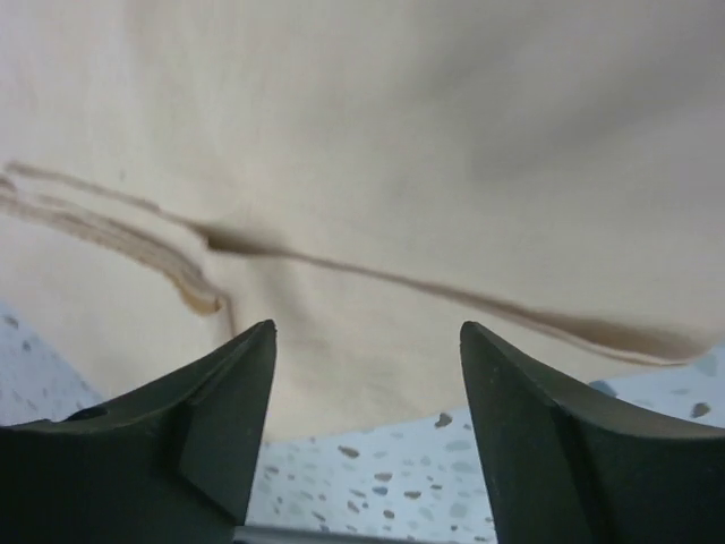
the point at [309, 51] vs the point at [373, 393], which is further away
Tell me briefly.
Farther: the point at [373, 393]
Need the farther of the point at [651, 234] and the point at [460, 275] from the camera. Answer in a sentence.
The more distant is the point at [460, 275].
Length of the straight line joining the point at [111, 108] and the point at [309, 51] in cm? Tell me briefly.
About 12.0 cm.
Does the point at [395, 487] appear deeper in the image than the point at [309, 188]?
yes
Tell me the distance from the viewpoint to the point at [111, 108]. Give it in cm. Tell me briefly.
23.5 cm, roughly.
